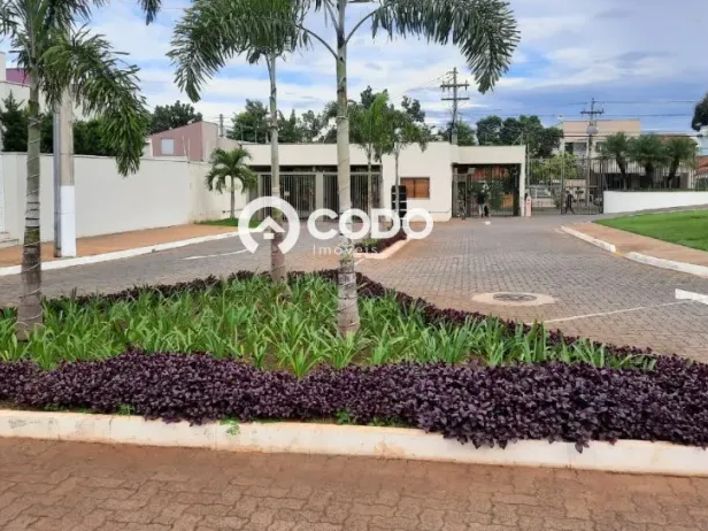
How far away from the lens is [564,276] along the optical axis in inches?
444

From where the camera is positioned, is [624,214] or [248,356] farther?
[624,214]

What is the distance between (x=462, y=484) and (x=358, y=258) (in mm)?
10380

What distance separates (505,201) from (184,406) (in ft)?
104

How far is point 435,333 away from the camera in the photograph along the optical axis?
5742mm

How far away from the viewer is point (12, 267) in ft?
40.6

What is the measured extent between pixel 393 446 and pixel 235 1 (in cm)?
430

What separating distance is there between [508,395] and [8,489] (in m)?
2.77

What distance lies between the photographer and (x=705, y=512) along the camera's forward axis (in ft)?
11.2

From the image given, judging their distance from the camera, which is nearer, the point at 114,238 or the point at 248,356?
the point at 248,356

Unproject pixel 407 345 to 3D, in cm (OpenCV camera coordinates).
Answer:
(42, 63, 548)

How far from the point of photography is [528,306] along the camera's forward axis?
28.1ft

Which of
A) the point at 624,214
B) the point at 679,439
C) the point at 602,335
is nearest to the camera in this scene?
the point at 679,439

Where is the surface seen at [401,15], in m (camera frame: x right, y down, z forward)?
(0.46, -2.39, 6.45)

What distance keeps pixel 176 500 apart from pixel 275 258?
541 cm

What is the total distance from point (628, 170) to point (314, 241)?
27.3m

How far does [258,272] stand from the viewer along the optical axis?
1032 centimetres

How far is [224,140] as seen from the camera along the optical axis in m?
34.4

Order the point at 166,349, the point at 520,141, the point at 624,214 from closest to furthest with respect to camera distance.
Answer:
1. the point at 166,349
2. the point at 624,214
3. the point at 520,141

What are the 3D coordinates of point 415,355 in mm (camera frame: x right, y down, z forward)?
(456, 669, 5174)

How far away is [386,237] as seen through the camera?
1775 centimetres

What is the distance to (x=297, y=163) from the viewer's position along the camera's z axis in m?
30.3

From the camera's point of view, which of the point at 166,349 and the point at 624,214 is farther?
the point at 624,214
